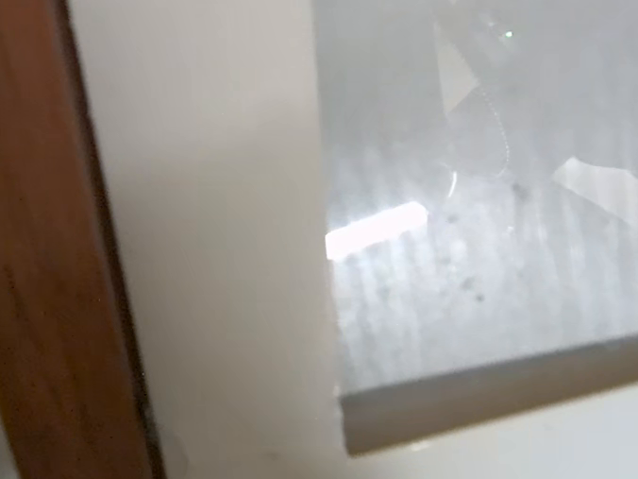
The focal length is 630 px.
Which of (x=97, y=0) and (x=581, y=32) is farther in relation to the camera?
(x=581, y=32)

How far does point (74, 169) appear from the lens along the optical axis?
64 millimetres

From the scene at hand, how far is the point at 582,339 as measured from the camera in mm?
100

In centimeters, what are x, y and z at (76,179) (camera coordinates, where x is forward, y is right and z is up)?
(6.4, -2.6, 0.6)

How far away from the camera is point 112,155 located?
0.068 meters

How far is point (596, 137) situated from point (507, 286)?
2.0 cm

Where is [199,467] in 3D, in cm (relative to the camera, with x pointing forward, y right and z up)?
(8.5, -1.7, -3.0)

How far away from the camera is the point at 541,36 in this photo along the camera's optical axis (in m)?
0.084

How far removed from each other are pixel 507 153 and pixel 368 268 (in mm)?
21

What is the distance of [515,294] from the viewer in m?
0.095

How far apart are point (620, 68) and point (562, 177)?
0.013 metres

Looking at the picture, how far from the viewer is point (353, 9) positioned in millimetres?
75

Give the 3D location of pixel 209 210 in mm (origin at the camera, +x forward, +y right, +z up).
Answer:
(74, -13, 3)

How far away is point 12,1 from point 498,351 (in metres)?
0.076

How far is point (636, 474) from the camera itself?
107mm

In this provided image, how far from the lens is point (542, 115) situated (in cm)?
8.7

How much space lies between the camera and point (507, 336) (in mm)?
96

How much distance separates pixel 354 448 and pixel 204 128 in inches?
1.91
